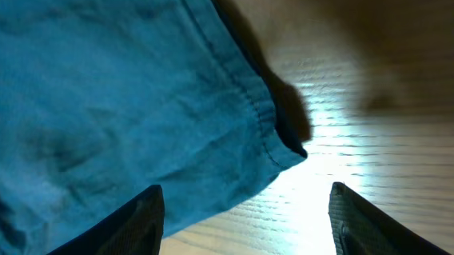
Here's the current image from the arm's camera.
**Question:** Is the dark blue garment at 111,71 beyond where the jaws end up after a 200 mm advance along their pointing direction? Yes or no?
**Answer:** No

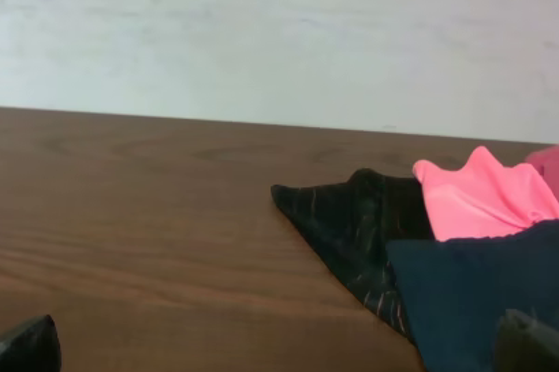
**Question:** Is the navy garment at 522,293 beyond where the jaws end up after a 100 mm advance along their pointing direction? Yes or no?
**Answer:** Yes

